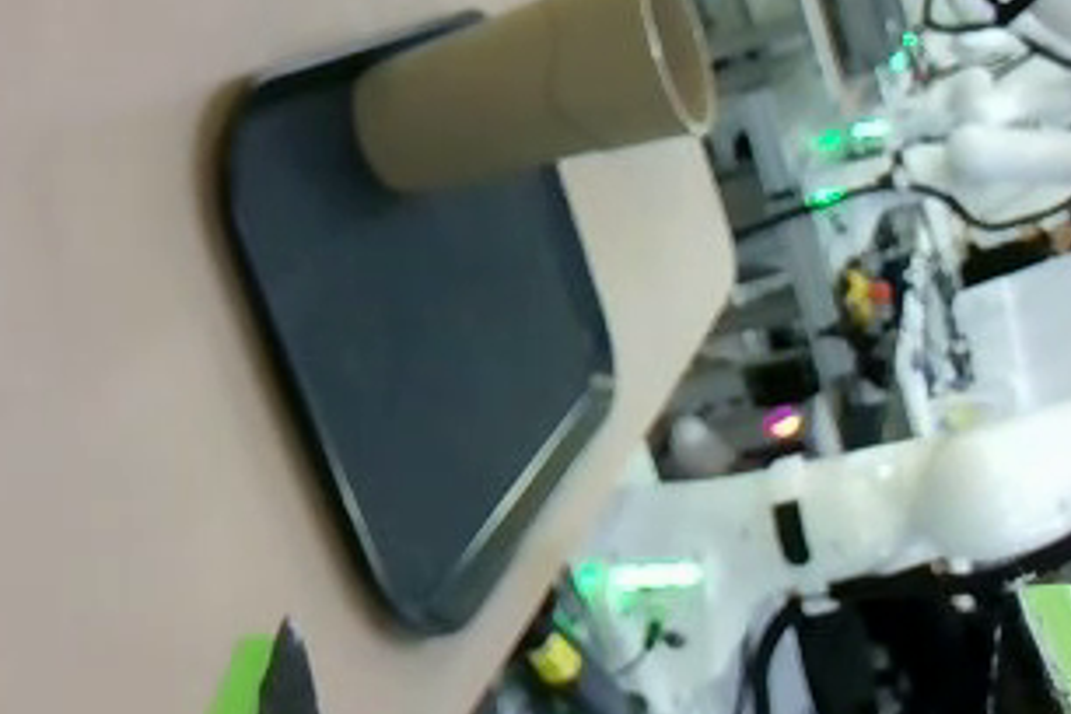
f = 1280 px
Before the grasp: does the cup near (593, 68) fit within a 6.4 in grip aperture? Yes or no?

yes

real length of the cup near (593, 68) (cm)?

roughly 17.1 cm

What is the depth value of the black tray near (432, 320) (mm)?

roughly 635 mm

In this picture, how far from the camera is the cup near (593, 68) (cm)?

roughly 55.6 cm

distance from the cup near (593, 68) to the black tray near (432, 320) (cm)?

roughly 16.3 cm

